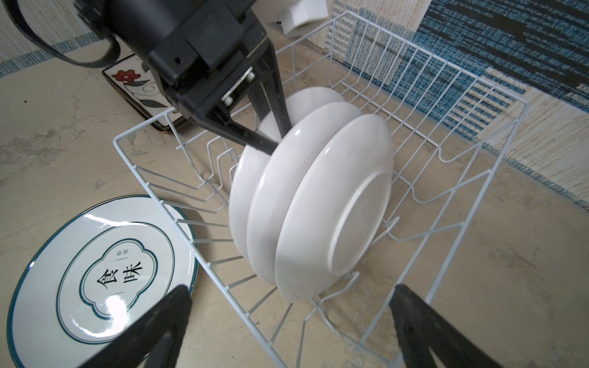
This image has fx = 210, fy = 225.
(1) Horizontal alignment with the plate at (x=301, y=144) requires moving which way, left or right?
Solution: right
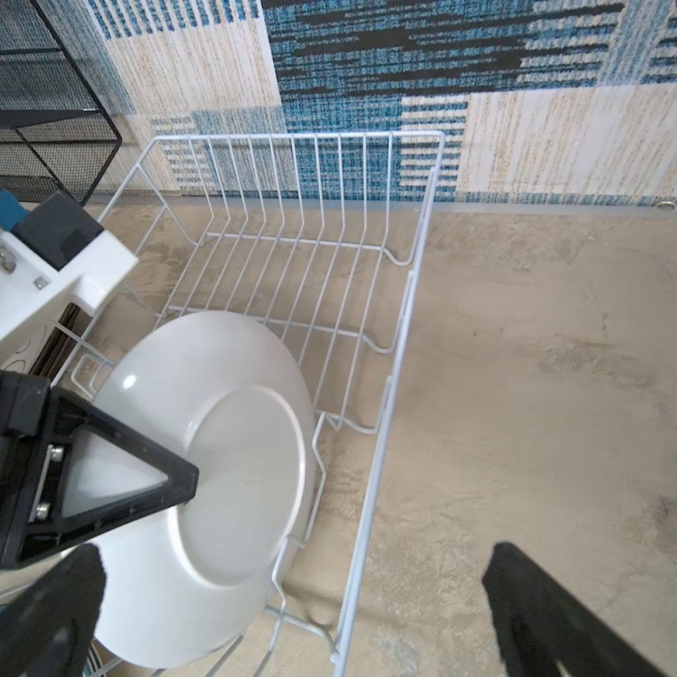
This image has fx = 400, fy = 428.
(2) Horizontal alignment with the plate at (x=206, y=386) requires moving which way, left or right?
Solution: left
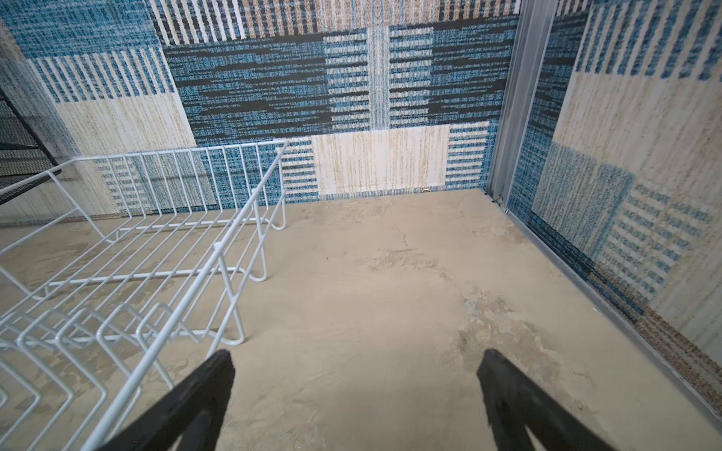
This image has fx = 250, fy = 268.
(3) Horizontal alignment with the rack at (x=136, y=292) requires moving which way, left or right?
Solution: left
